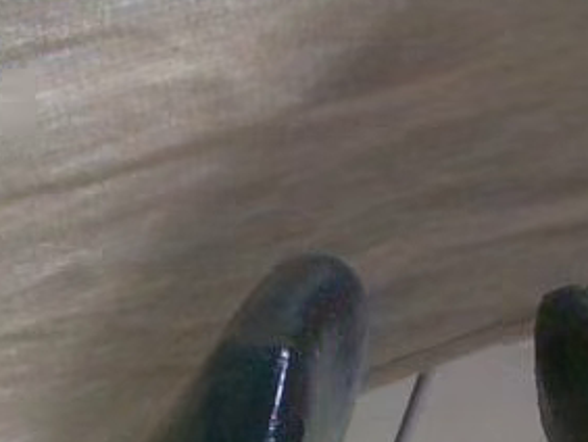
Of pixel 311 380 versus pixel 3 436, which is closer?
pixel 311 380

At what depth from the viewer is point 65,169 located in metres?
0.165

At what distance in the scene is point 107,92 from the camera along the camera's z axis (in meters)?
0.158

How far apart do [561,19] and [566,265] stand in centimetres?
10.8

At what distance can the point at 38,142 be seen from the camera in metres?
0.159

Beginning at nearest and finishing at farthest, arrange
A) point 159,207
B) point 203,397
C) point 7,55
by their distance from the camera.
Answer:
1. point 203,397
2. point 7,55
3. point 159,207

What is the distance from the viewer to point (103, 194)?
0.568 feet

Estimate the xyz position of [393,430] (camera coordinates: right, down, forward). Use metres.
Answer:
(0.038, 0.080, 0.322)

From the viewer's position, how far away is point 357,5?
6.54 inches

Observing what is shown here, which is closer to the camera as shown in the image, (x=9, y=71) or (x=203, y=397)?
(x=203, y=397)

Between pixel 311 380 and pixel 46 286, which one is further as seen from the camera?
pixel 46 286

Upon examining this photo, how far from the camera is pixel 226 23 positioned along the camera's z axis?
0.519 feet

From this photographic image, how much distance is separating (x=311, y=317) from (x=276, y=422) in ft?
0.053

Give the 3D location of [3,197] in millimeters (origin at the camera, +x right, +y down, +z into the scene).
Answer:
(-54, -4, 164)

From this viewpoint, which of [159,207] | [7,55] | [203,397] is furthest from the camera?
[159,207]

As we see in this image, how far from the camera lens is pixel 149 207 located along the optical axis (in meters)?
0.181

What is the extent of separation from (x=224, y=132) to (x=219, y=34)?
0.075ft

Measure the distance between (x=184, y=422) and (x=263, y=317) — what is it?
0.014 metres

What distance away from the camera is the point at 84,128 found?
16.1 cm

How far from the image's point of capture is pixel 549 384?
3.66 inches

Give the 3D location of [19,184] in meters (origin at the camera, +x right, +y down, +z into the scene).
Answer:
(-0.051, -0.007, 0.164)

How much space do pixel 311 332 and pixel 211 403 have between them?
0.014 m

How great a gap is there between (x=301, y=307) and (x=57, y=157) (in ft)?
0.307
